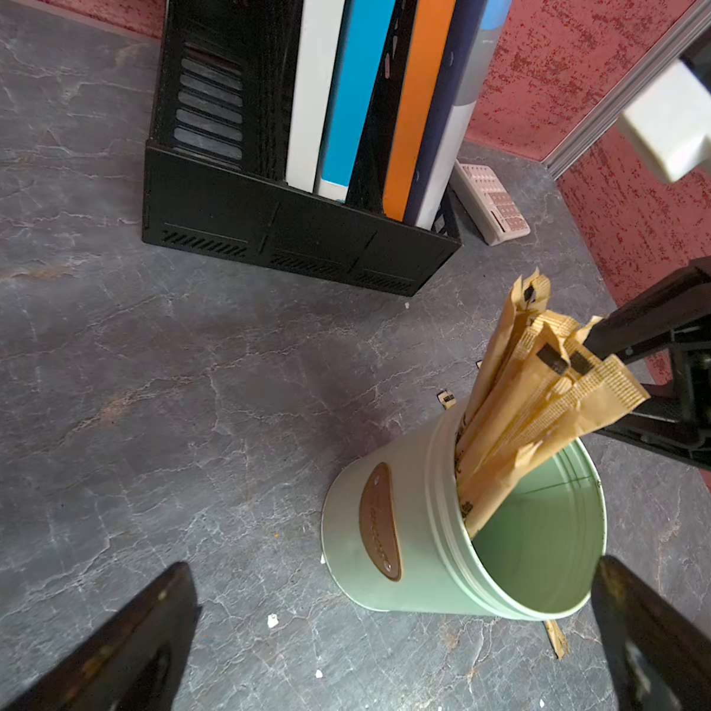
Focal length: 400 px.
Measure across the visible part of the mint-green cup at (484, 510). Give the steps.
Actual size: about 17.6 cm
Endpoints: (326, 501), (605, 518)
Size in pixels = sqrt((605 - 326)^2 + (518 - 501)^2) = 280 px
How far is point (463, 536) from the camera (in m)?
0.166
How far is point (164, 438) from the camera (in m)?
0.262
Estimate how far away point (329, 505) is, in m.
0.286
